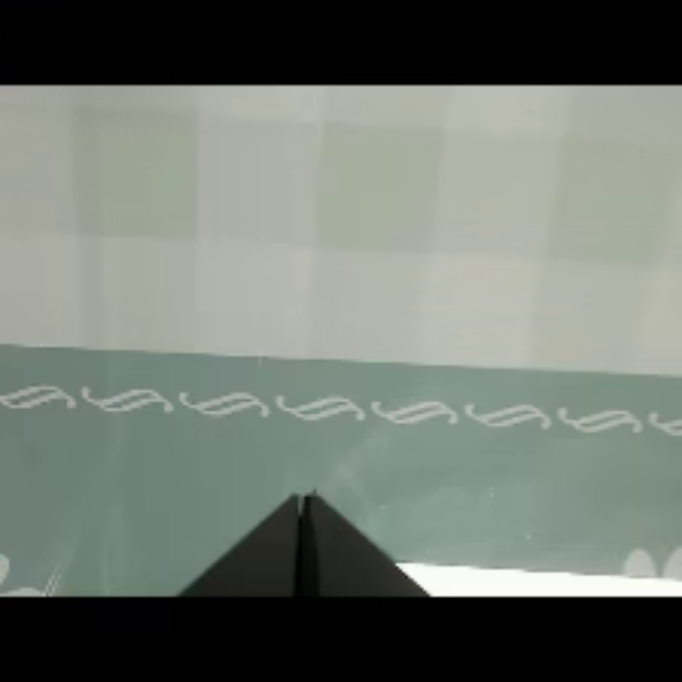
range to the point at (650,312) - 270 mm
depth to the point at (534,461) - 292 mm
proximity winner the point at (561,111) vs the point at (242,421) - the point at (561,111)
